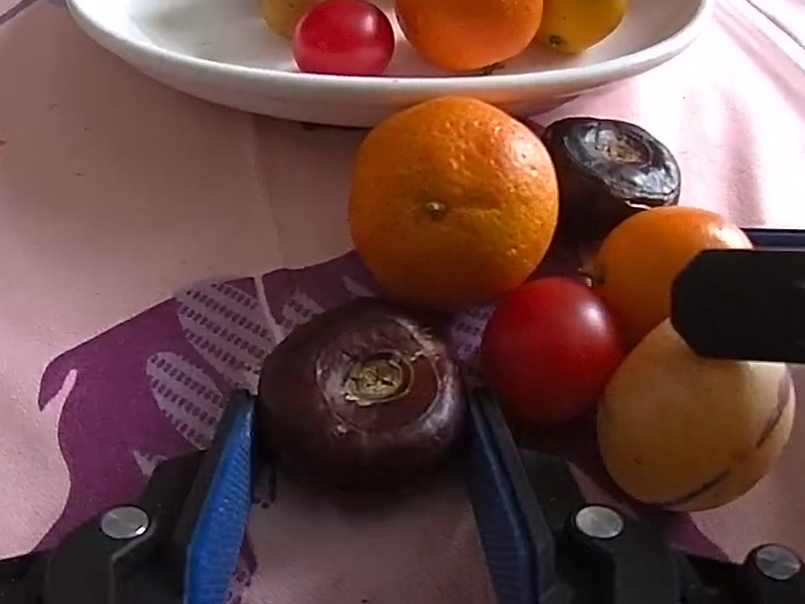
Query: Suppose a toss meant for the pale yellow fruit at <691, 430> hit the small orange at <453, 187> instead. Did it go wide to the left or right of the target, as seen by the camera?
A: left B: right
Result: A
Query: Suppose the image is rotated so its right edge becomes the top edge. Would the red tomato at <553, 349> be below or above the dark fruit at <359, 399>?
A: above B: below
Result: A
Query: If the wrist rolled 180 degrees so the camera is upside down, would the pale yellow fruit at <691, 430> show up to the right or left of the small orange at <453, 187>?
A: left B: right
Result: A
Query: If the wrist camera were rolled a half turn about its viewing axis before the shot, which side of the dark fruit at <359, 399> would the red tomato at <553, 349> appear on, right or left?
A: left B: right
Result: A
